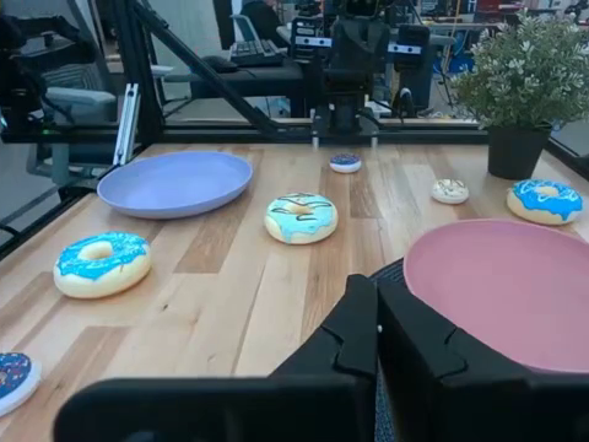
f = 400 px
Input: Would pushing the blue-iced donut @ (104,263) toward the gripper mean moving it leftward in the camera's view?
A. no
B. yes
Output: A.
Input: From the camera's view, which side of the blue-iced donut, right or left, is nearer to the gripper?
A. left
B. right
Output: B.
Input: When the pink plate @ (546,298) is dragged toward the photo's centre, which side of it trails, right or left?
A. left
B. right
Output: B.
